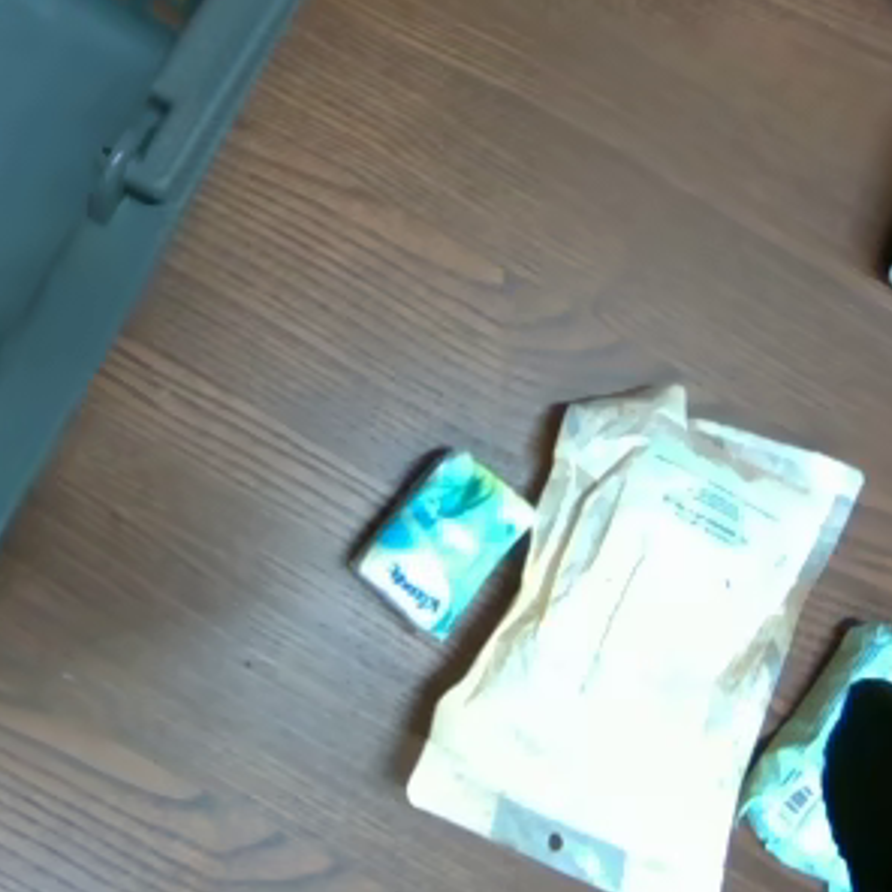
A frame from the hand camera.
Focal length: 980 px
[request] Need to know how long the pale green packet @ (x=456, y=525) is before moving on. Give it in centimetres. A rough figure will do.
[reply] Estimated 7 centimetres.
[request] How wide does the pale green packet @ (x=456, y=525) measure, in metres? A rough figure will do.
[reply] Around 0.05 metres across.
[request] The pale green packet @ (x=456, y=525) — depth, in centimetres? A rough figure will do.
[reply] About 44 centimetres.
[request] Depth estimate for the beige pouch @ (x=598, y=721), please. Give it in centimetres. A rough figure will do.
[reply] The camera is 44 centimetres from the beige pouch @ (x=598, y=721).
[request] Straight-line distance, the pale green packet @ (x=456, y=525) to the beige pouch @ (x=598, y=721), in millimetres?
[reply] roughly 108 millimetres
